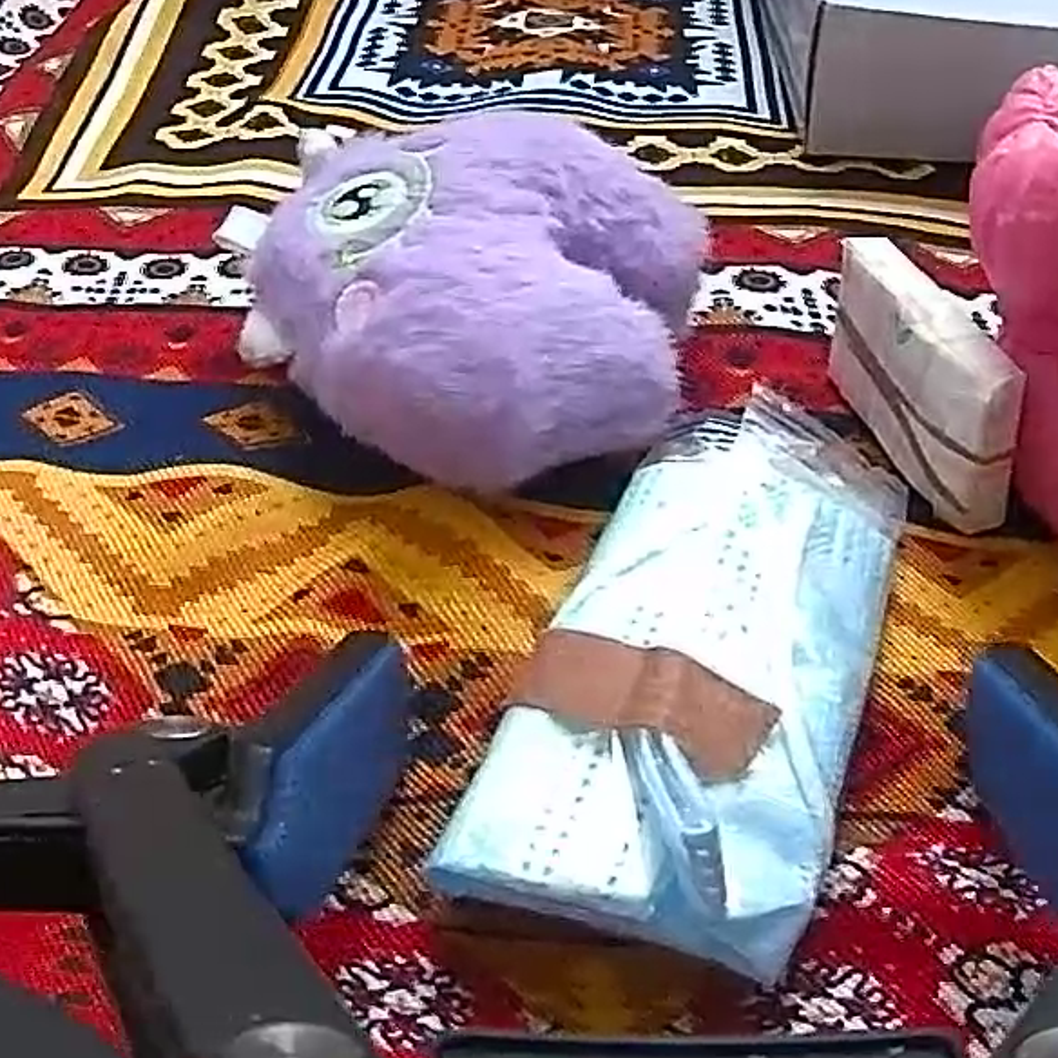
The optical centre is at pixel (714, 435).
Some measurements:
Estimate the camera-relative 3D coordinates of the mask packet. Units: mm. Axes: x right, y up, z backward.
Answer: -1, -39, -143
